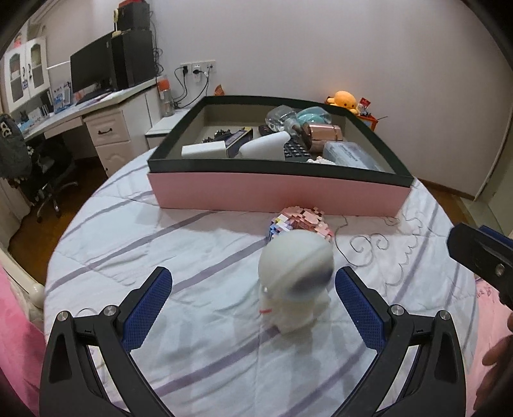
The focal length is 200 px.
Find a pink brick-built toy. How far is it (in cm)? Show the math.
Pixel: (300, 221)
Endpoints: (270, 223), (327, 224)
Size in the image = √((327 − 270)² + (224 − 223)²) = 57 px
Actual size ≈ 5.0 cm
Depth = focal length × actual size ÷ size in the image = 200 × 5.0 ÷ 57 = 17.5 cm
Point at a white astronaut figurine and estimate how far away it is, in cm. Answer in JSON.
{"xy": [297, 279], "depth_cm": 9.1}
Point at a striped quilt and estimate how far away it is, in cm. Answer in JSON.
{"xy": [199, 353], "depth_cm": 10.6}
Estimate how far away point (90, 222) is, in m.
0.175
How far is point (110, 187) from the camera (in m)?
0.220
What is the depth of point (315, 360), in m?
0.104
